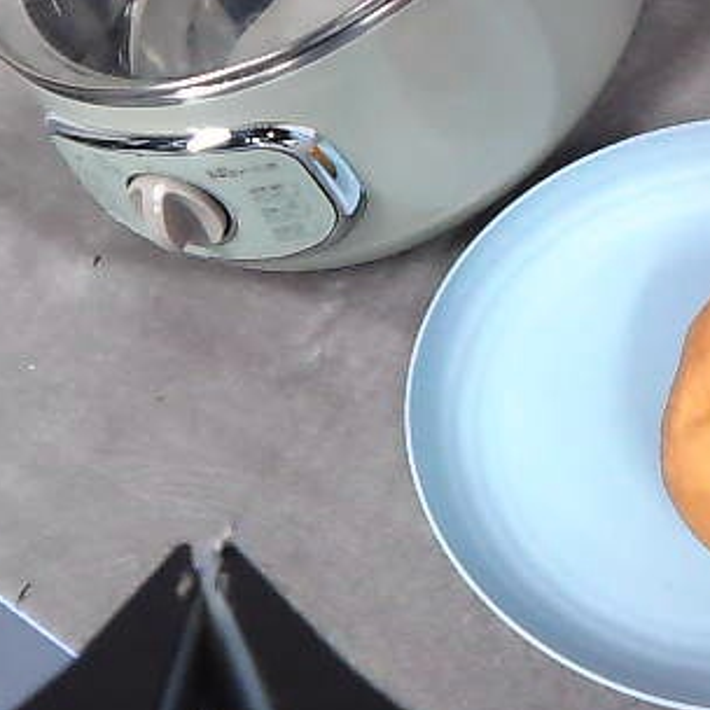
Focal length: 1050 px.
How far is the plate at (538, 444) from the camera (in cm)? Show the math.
Real size ~ 20.0 cm
Edge pixels: (669, 127), (669, 706)
Apparent size = 706 - 127 = 579 px
Distance = focal length * real size / apparent size = 1050 * 20.0 / 579 = 36.3 cm
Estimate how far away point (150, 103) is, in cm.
34.8
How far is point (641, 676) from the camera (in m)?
0.323
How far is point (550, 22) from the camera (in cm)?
35.0
